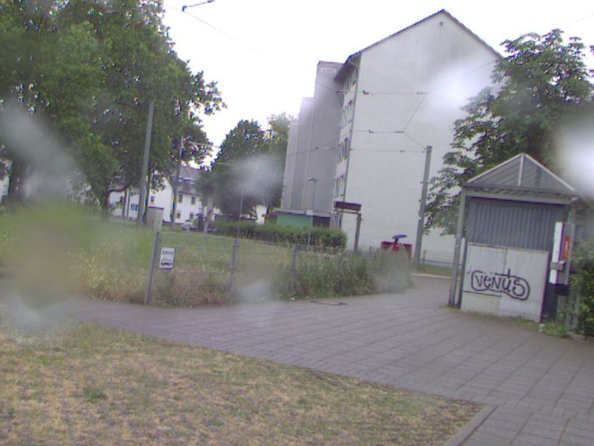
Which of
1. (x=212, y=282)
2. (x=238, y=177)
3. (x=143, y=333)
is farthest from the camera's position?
(x=238, y=177)

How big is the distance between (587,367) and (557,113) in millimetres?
31975

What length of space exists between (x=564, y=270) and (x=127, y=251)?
10.6m

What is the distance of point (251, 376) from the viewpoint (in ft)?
24.0

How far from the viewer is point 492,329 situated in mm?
13273

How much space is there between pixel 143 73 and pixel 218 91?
7.03 metres

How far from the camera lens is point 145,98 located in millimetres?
43691

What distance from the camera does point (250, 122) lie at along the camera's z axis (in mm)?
78583

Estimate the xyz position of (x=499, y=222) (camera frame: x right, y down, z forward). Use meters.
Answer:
(4.16, 0.00, 16.64)

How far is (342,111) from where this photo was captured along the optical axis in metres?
64.5

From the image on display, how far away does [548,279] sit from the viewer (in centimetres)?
1611

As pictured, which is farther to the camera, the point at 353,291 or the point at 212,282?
the point at 353,291

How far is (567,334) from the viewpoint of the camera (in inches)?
520

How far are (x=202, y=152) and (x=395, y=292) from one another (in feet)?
152

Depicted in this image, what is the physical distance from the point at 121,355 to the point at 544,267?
35.1ft

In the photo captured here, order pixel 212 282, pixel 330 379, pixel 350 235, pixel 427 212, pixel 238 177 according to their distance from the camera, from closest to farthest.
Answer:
1. pixel 330 379
2. pixel 212 282
3. pixel 427 212
4. pixel 350 235
5. pixel 238 177

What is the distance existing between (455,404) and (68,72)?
27481 millimetres

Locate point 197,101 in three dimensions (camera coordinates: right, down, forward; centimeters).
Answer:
(-619, -716, 4698)

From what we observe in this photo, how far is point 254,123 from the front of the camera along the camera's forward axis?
252 ft

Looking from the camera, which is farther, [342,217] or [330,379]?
[342,217]

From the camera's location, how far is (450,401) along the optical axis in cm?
740

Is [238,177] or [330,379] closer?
[330,379]

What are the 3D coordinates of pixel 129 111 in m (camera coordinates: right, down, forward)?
(-11.28, -7.18, 50.78)
